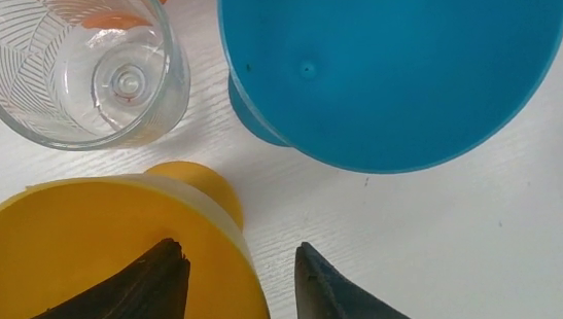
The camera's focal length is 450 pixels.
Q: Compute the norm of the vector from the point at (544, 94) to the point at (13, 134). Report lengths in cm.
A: 32.1 cm
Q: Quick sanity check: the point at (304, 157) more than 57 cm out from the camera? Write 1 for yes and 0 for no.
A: 0
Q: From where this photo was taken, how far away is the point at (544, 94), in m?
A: 0.287 m
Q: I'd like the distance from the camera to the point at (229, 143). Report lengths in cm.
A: 26.7 cm
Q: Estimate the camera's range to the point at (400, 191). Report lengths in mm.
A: 279 mm
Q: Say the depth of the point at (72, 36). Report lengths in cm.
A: 20.9 cm
